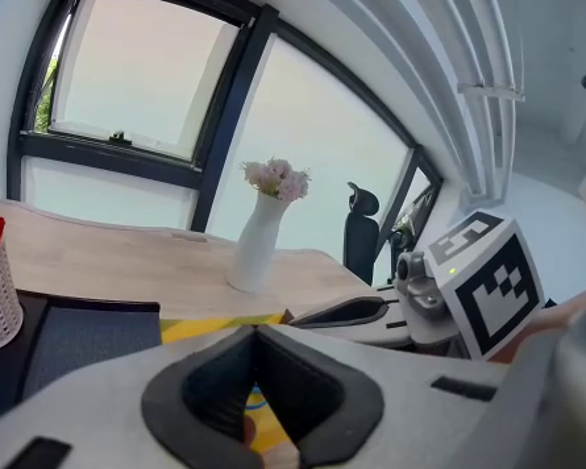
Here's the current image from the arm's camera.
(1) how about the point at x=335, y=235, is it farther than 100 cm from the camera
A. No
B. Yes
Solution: B.
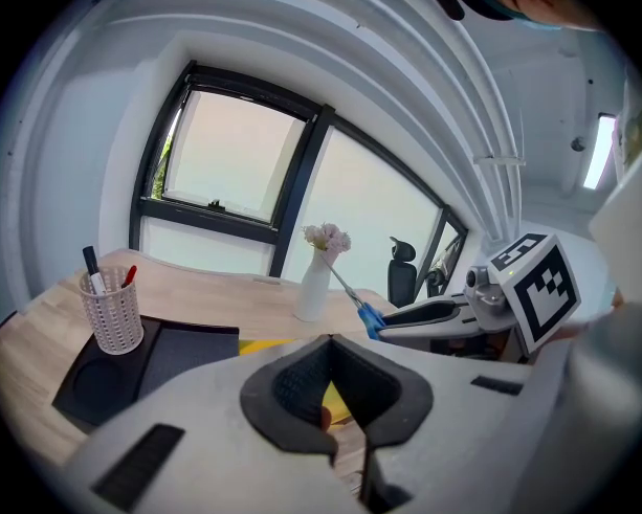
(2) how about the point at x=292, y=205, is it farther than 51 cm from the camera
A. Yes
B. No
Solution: A.
